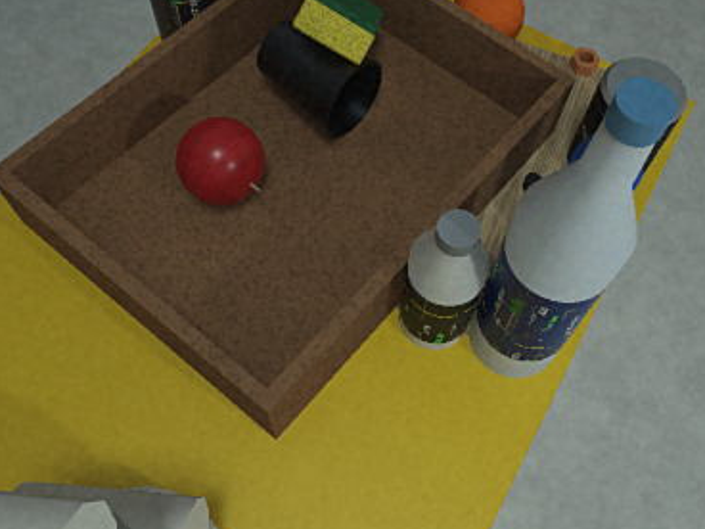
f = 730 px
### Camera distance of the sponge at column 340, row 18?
62.2 cm.

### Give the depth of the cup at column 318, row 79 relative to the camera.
64.6 cm.

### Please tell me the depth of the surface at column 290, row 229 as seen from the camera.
65.6 cm.

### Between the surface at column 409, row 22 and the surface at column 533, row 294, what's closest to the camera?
The surface at column 533, row 294.

